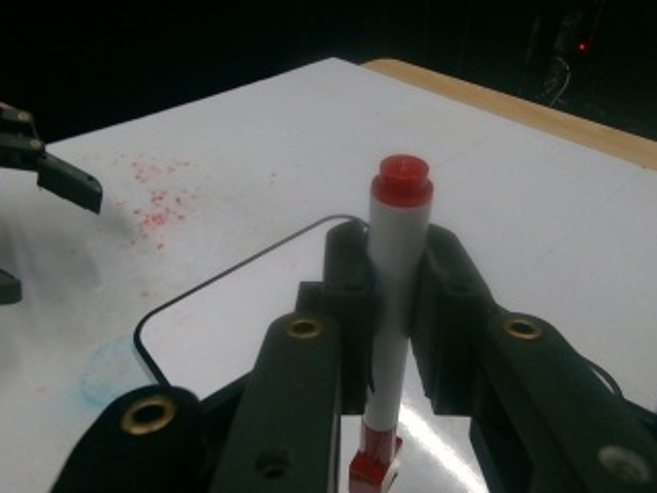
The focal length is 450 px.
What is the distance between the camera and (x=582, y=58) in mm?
1673

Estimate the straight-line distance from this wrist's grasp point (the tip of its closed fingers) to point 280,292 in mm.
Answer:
157

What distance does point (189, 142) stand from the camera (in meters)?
0.42

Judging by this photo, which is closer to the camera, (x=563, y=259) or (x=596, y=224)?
(x=563, y=259)

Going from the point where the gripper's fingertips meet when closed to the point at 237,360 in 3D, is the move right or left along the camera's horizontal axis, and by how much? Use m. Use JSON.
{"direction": "left", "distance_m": 0.060}

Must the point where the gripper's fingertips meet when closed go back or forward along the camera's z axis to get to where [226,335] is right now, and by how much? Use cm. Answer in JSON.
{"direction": "forward", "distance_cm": 12.7}

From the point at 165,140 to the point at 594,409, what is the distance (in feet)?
1.42

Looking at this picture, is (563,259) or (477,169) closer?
(563,259)

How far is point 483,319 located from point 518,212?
266 mm

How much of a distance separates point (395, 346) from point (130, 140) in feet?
1.34

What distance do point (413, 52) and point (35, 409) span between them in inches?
54.77

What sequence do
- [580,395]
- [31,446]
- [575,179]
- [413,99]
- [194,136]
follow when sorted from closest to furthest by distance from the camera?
[580,395] → [31,446] → [575,179] → [194,136] → [413,99]

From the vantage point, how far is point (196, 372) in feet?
0.73

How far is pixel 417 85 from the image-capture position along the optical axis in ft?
1.81

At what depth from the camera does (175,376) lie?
22.1 cm

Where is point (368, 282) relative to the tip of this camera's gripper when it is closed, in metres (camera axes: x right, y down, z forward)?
(-0.007, -0.002, -0.028)

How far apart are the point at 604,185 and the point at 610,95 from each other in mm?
1599

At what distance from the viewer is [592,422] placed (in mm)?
52

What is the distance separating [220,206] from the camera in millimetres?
339

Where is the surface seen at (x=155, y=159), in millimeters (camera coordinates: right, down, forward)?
(-153, -77, 400)

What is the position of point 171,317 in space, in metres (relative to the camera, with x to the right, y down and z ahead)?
(-0.087, 0.039, 0.252)

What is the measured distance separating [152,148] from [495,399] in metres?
0.41

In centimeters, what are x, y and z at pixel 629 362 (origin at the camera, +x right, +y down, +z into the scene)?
(15.1, 5.8, 21.5)

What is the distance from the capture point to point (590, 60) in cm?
164.0

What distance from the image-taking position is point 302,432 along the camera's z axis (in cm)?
5.3

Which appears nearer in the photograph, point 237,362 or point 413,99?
point 237,362

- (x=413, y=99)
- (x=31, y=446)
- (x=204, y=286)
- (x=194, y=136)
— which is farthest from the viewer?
(x=413, y=99)
